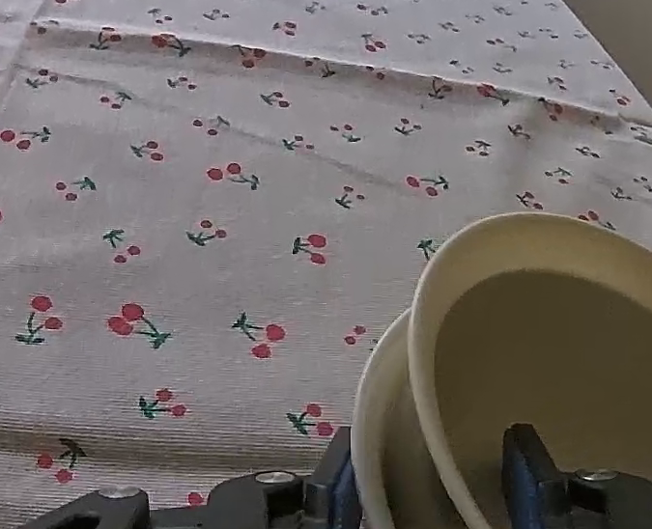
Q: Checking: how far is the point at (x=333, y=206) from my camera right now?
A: Around 23cm
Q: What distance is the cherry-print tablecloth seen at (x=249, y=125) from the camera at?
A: Around 25cm
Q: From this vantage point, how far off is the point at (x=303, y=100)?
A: Around 27cm
